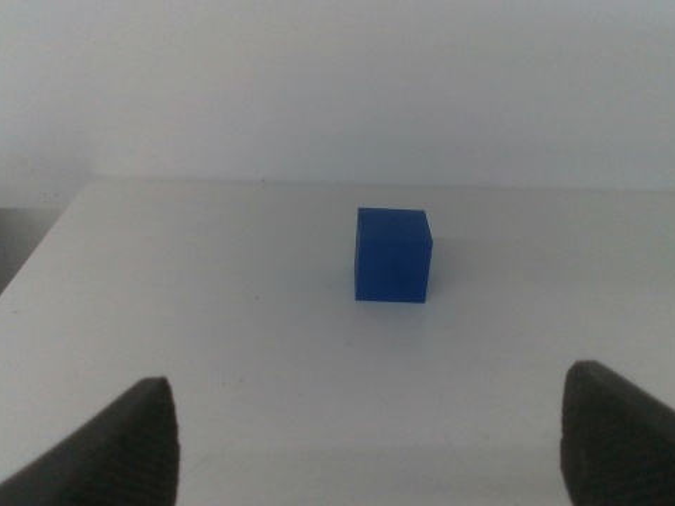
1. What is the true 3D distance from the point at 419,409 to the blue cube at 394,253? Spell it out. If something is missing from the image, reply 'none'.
twelve centimetres
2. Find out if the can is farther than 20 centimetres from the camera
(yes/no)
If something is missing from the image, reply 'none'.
none
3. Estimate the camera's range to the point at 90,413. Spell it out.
thirty-six centimetres
